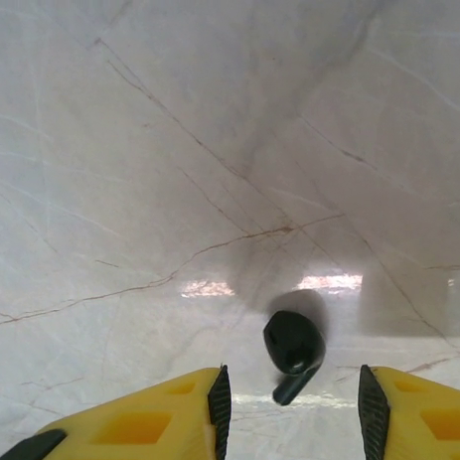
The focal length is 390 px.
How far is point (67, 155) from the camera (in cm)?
9.6
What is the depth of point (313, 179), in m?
0.088
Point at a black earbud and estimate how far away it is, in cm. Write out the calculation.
Pixel: (295, 343)
Opposite edges: (272, 359), (324, 351)
Size in the image = √((324 - 272)² + (359 - 351)²) = 53 px
Real size ≈ 1.4 cm
Distance from the camera = focal length · real size / size in the image = 390 · 1.4 / 53 = 10.3 cm
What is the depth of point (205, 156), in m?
0.090
